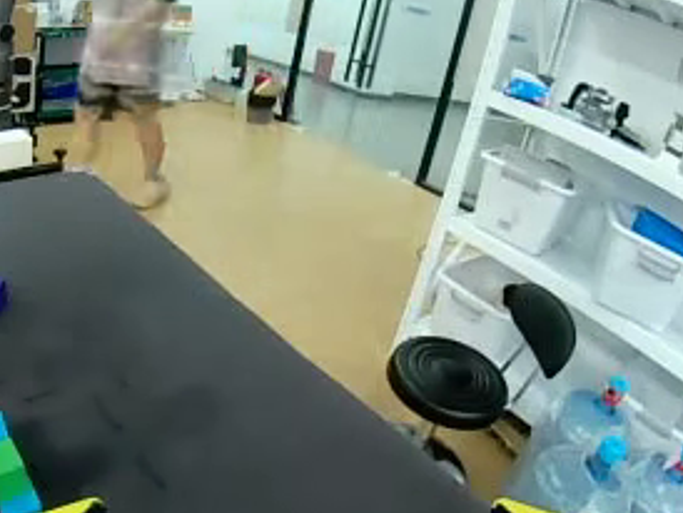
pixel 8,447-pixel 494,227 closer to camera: pixel 8,447
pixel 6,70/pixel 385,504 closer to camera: pixel 385,504
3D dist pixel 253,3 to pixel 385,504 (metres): 4.62
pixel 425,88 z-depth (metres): 3.40
